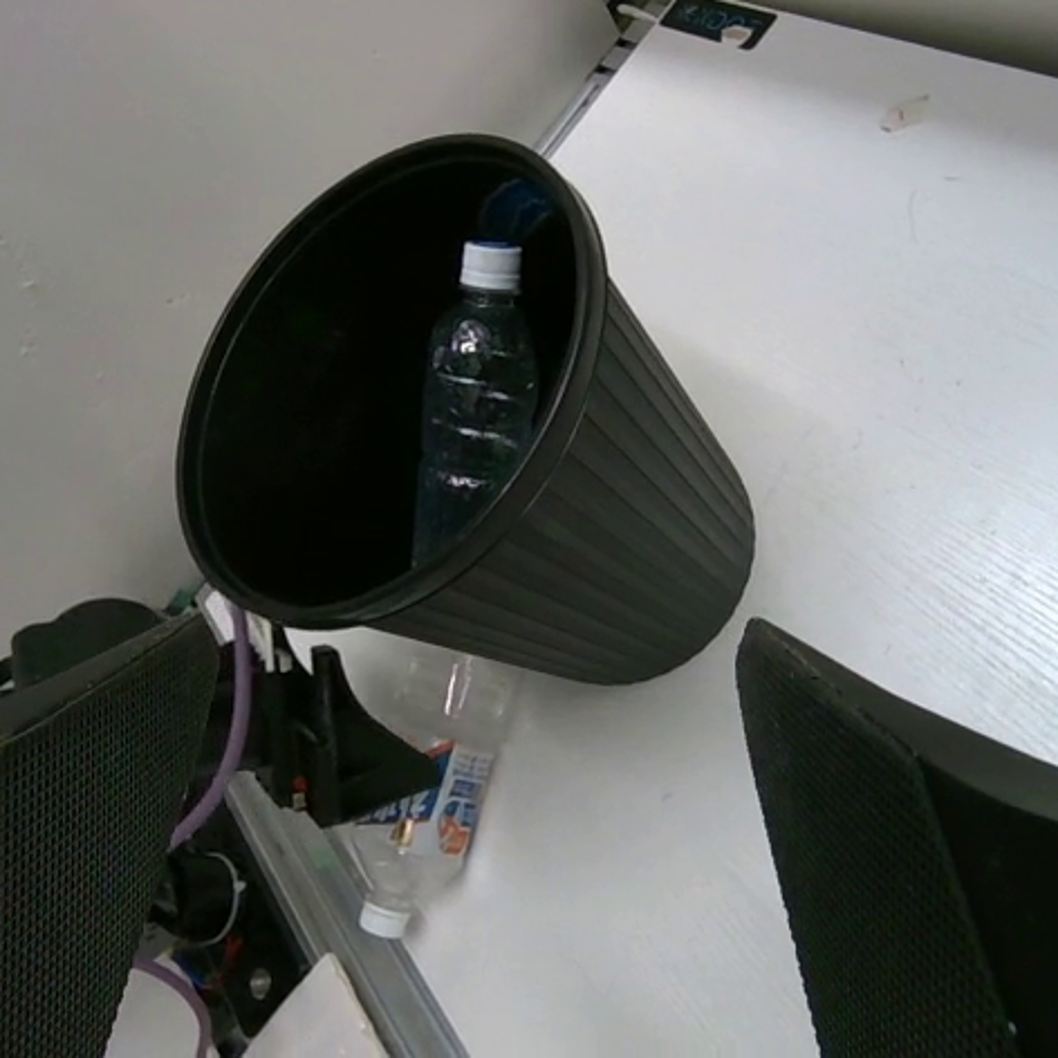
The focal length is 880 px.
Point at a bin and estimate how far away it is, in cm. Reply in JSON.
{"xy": [604, 570], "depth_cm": 40.8}
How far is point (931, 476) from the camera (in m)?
0.504
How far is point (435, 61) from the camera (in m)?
0.748
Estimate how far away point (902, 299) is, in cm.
54.9
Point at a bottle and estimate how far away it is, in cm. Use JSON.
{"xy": [478, 395], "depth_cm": 45.8}
